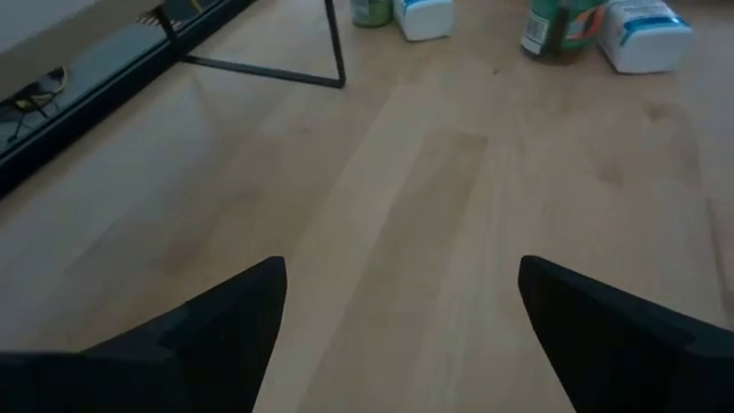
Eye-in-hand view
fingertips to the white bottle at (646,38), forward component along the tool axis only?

0.235 meters

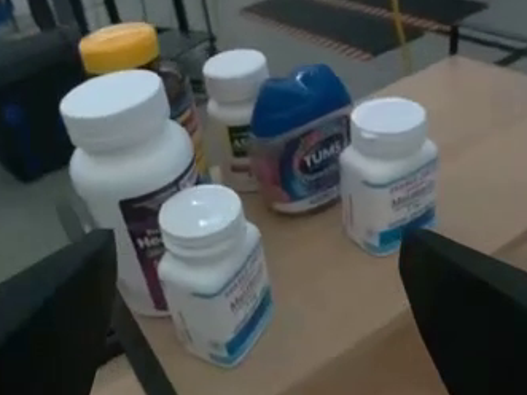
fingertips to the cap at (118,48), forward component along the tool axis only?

0.203 meters

